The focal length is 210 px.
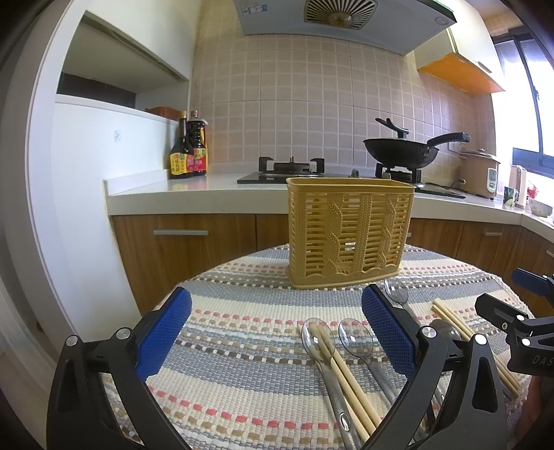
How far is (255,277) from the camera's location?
325 millimetres

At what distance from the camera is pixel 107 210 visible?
1.400ft

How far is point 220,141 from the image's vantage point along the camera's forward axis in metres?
0.942

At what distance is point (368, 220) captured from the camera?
0.858 ft

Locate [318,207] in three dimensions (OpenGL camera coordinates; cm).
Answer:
(5.0, 2.6, -25.2)

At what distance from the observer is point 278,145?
95.1 centimetres

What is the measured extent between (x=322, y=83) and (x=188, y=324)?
3.557ft

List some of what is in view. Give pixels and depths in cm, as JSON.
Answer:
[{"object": "yellow slatted utensil basket", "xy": [350, 235], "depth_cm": 26.7}, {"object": "striped woven mat", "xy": [242, 346], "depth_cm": 19.7}, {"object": "black wok", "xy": [401, 149], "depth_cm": 58.9}, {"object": "kitchen counter", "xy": [166, 190], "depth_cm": 44.3}, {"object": "gas hob", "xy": [295, 170], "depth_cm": 67.3}]

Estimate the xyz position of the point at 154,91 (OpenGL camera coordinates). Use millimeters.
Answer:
(-647, 731, -810)

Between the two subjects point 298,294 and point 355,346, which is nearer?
point 355,346

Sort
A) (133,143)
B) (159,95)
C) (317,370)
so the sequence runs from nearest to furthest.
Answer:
(317,370), (133,143), (159,95)

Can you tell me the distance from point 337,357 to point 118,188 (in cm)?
62.0

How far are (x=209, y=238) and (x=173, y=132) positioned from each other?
1.975ft

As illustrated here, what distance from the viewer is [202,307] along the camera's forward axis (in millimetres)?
253

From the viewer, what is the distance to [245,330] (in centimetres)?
21.9

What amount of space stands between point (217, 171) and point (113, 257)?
0.664 m

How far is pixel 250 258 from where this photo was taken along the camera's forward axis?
1.248 feet
